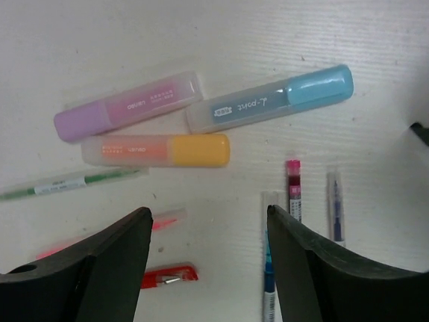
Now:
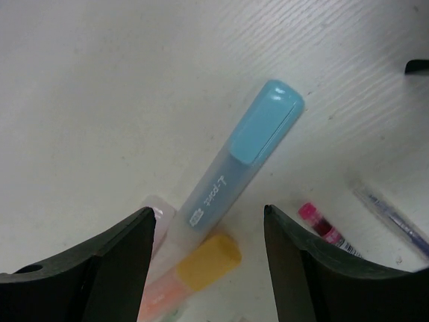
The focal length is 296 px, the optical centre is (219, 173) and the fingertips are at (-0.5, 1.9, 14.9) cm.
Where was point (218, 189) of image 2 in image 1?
[256, 105]
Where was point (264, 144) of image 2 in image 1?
[310, 100]
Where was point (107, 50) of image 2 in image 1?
out of view
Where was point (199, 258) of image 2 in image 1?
[197, 142]
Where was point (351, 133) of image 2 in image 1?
[356, 137]
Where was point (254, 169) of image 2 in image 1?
[285, 112]
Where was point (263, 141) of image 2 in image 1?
[311, 98]
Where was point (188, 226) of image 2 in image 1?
[210, 113]
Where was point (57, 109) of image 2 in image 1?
out of view
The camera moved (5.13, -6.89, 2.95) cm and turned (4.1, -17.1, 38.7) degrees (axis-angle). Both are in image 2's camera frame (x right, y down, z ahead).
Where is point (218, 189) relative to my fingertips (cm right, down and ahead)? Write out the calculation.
In image 1: (256, 105)
Lens distortion: small
Corrected for the turn = (256, 105) rotated by (-4.1, 17.1, -38.7) degrees = (295, 84)
Parallax in y = 84 − 189 = -105 px
Pixels from centre = 84 − 173 = -89 px
Depth = (focal length × move down − pixels from centre × move ahead) ÷ parallax = (296 × (-6.89) − (-89) × 2.95) ÷ (-105) = (-2039.44 − (-262.55)) ÷ (-105) = -1776.89 ÷ (-105) = 16.9 cm
Right of the camera = (x − centre x) × depth ÷ focal length = (218 − 219) × 16.9 ÷ 296 = -0.1 cm
Down from the camera = (y − centre y) × depth ÷ focal length = (189 − 173) × 16.9 ÷ 296 = 0.9 cm
From the fingertips = (right, down, depth) − fingertips = (-0.1, 0.9, 16.9) − (-0.5, 1.9, 14.9) = (0.4, -1.0, 2.0) cm
Is that point where the fingertips would close? no
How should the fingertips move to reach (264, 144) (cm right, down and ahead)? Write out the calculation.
In image 1: (310, 100)
Lens distortion: small
Corrected for the turn = (310, 100) rotated by (-4.1, 17.1, -38.7) degrees = (339, 39)
Parallax in y = 39 − 144 = -105 px
Pixels from centre = 39 − 173 = -134 px
Depth = (focal length × move down − pixels from centre × move ahead) ÷ parallax = (296 × (-6.89) − (-134) × 2.95) ÷ (-105) = (-2039.44 − (-395.3)) ÷ (-105) = -1644.14 ÷ (-105) = 15.7 cm
Right of the camera = (x − centre x) × depth ÷ focal length = (264 − 219) × 15.7 ÷ 296 = 2.4 cm
Down from the camera = (y − centre y) × depth ÷ focal length = (144 − 173) × 15.7 ÷ 296 = -1.5 cm
From the fingertips = (right, down, depth) − fingertips = (2.4, -1.5, 15.7) − (-0.5, 1.9, 14.9) = (2.9, -3.4, 0.8) cm
Is that point where the fingertips would close? no
